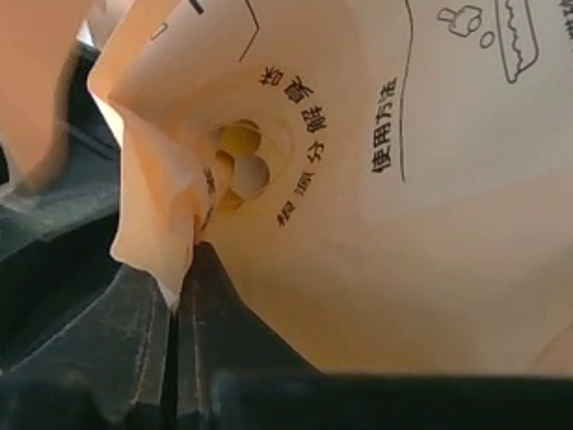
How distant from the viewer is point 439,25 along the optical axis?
126 millimetres

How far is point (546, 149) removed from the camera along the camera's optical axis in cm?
12.1

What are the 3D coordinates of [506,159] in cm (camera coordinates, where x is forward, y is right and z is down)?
(12.3, 3.5, -0.9)

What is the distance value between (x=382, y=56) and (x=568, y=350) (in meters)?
0.058

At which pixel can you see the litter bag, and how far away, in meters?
(523,84), 0.121 meters

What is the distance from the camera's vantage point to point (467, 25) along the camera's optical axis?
0.406ft

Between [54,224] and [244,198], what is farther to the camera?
[54,224]

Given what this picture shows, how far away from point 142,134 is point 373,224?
4.4cm

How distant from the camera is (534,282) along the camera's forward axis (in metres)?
0.126

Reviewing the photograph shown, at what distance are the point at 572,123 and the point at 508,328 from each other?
1.42 inches

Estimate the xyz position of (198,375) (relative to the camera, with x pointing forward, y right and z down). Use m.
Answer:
(0.078, -0.010, 0.017)

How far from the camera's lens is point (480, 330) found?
0.132m

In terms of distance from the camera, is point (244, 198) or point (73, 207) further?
point (73, 207)

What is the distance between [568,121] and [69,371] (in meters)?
0.085

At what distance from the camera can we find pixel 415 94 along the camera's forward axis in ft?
0.420

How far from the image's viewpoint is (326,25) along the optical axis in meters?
0.128

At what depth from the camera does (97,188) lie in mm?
192

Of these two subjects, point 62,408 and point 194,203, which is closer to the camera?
point 62,408
